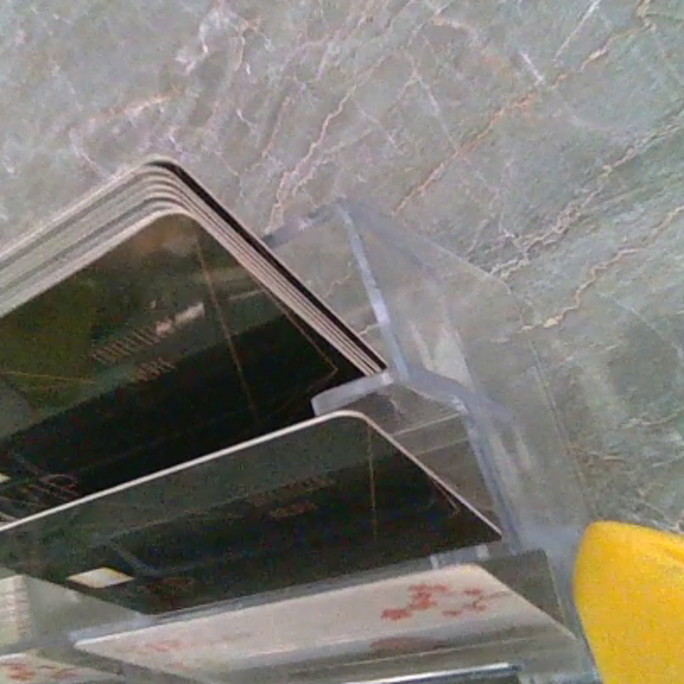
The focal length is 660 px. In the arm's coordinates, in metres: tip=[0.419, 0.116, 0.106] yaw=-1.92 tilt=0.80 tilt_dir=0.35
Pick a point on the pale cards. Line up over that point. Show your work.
Pale cards: pixel (394, 610)
Where the gripper would land: (317, 538)
Offset right in the picture ≈ 0.007 m
Offset up in the picture ≈ -0.013 m
Picture right, in the arm's axes = (cos(yaw), sin(yaw)) = (cos(-1.92), sin(-1.92)) = (-0.342, -0.940)
Picture up, in the arm's axes = (-sin(yaw), cos(yaw)) = (0.940, -0.342)
Move = offset right · picture right + offset up · picture up = 0.007 · (-0.342, -0.940) + (-0.013) · (0.940, -0.342) = (-0.015, -0.002) m
Goal = tip + move = (0.419, 0.116) + (-0.015, -0.002) = (0.404, 0.114) m
Distance to move = √((-0.015)² + (-0.002)²) = 0.015 m
Lined up before the move (within 0.02 m)? 0.015 < 0.02, so yes
